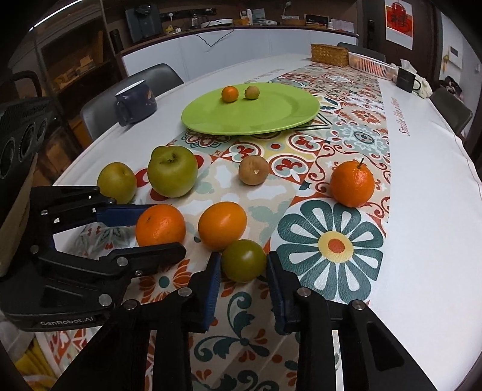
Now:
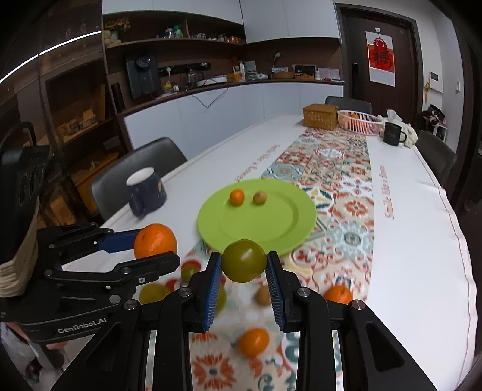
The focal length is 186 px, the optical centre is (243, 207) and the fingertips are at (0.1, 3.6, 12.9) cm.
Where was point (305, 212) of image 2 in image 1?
[306, 106]
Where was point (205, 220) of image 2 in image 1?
[192, 112]
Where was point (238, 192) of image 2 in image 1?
[231, 88]
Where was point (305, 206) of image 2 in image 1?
[307, 101]
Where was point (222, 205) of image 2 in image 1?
[213, 102]
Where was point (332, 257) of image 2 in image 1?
[340, 147]
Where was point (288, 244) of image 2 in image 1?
[285, 123]
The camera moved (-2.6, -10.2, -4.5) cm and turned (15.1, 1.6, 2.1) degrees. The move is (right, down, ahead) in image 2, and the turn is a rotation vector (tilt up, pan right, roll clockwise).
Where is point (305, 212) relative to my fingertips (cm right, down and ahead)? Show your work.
In image 1: (306, 106)
Lens distortion: too large to triangulate
Depth by eye ≈ 32.4 cm
Right of the camera ≈ 11.1 cm
Down from the camera ≈ 1.0 cm
Offset = (right, down, depth) - fingertips = (11.1, 1.0, 32.4) - (0.1, 3.6, 12.9) = (11.0, -2.6, 19.5) cm
Would closing now pinch that exact spot? no
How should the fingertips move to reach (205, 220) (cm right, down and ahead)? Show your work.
In image 1: (192, 112)
Lens distortion: too large to triangulate
Depth by eye ≈ 34.2 cm
Right of the camera ≈ -7.1 cm
Down from the camera ≈ 2.5 cm
Offset = (right, down, depth) - fingertips = (-7.1, 2.5, 34.2) - (0.1, 3.6, 12.9) = (-7.2, -1.1, 21.3) cm
Would closing now pinch that exact spot? no
